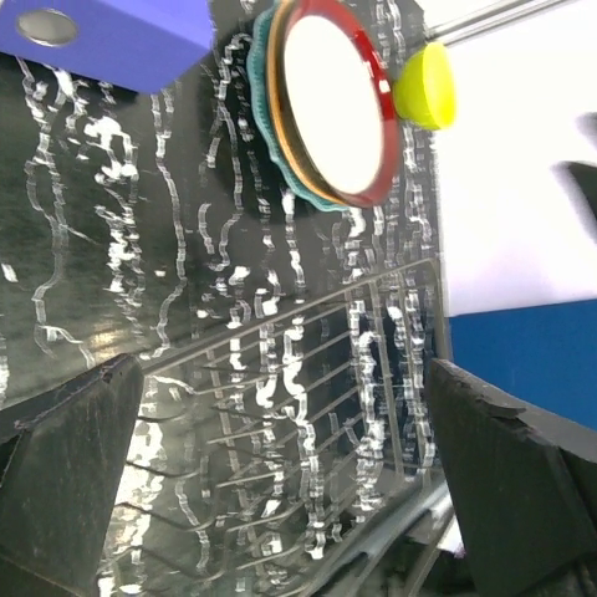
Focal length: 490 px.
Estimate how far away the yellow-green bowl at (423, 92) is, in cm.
60.5
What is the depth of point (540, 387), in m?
0.698
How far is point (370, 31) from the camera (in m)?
0.612
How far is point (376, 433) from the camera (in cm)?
58.3
